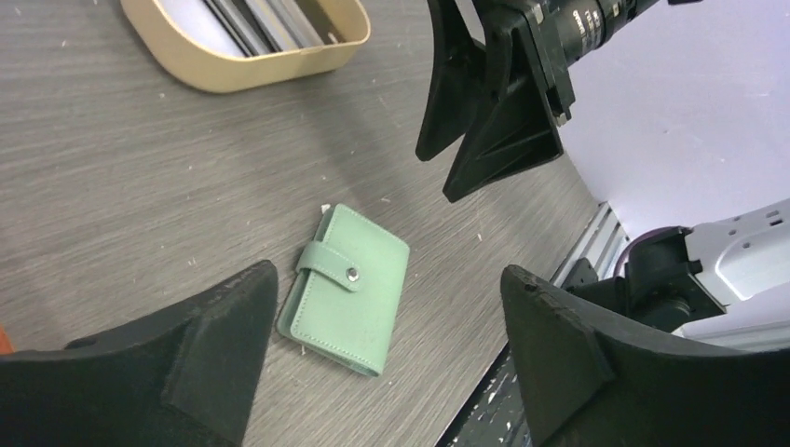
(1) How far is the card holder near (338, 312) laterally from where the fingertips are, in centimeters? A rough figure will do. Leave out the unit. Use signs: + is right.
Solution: -3
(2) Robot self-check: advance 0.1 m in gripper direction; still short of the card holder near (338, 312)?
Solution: no
